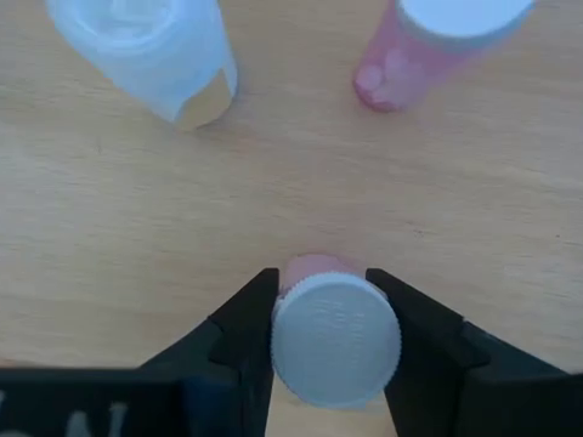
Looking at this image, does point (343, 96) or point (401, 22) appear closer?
point (401, 22)

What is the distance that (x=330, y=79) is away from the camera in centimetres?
13.4

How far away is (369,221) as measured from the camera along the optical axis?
0.137 m

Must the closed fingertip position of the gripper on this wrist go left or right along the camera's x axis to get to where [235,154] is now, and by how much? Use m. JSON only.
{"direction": "left", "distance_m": 0.029}

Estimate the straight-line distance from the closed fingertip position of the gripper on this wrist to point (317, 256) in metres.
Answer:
0.023

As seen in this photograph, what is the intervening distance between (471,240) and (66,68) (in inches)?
6.01

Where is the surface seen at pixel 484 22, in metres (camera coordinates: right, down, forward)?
(0.035, -0.035, 0.070)

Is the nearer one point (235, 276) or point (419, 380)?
point (419, 380)

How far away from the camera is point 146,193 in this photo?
134 mm

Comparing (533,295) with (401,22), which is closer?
(401,22)

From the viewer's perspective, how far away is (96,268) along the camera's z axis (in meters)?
0.135

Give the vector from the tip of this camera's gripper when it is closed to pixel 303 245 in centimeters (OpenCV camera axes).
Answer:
(-0.5, -0.8, 2.8)

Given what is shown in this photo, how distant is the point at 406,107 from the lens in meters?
0.135

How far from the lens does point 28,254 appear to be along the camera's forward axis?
5.28 inches

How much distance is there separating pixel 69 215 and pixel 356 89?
108 mm

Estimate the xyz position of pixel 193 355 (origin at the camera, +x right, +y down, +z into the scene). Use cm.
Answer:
(-1.5, 2.1, 5.9)

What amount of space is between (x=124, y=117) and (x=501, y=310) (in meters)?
0.149

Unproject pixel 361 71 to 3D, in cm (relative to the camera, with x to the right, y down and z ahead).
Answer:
(2.3, -4.8, 12.8)

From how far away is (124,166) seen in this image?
0.439ft

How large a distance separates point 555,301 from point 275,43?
135 mm

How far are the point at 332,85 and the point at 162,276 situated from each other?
88mm

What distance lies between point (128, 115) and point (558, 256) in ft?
0.522

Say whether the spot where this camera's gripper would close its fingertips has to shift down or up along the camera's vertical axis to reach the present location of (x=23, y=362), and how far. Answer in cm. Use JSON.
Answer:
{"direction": "down", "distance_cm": 3.3}

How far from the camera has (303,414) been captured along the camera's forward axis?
0.456ft

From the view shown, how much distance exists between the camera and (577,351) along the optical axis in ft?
0.465
